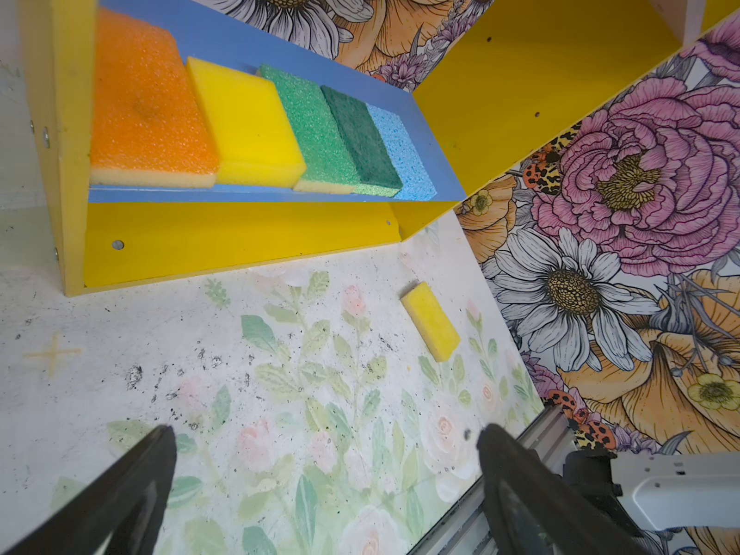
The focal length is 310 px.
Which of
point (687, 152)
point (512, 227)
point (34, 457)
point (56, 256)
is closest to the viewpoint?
point (34, 457)

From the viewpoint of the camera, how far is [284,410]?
12.87 inches

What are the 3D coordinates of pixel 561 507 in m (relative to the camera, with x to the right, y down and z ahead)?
(0.040, 0.046, 0.074)

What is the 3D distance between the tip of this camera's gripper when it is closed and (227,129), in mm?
192

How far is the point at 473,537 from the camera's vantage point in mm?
447

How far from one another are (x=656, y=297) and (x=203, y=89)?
32.64 inches

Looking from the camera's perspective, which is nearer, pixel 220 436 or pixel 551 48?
pixel 220 436

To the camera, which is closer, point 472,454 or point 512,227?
point 472,454

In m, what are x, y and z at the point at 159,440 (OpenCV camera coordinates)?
(-0.057, 0.041, 0.078)

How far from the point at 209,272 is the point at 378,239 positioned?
0.296m

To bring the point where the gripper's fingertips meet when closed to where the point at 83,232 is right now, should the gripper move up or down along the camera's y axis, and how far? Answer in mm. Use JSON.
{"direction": "up", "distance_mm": 74}

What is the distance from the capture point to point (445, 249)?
2.364ft

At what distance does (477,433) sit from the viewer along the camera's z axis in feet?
1.774

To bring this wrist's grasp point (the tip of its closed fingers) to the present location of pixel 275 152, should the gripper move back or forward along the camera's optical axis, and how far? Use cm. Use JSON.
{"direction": "forward", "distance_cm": 12.5}

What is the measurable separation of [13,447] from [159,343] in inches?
4.23

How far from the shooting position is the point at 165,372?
262mm

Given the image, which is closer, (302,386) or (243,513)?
(243,513)

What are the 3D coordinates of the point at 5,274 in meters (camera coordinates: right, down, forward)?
(-0.286, -0.002, 0.208)

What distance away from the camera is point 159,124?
6.62 inches

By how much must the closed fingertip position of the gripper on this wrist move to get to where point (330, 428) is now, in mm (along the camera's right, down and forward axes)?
(-34, 113, 262)

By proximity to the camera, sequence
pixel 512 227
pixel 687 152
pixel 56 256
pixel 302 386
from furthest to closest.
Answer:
pixel 512 227 → pixel 687 152 → pixel 302 386 → pixel 56 256

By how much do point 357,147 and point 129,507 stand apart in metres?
0.302

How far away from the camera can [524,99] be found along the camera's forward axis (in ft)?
1.478

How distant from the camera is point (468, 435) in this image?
524 millimetres

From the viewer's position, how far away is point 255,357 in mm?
325

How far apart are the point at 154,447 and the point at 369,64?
0.743m

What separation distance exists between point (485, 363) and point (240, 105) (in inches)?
23.59
